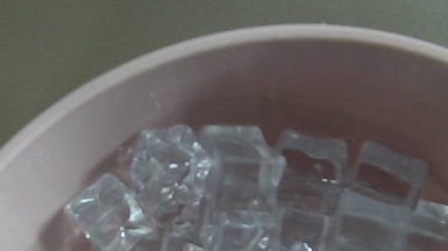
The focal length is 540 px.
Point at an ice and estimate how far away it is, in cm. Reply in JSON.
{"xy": [313, 174], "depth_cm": 17.7}
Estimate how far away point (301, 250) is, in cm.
17.2
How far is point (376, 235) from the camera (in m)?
0.17
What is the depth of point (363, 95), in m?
0.15
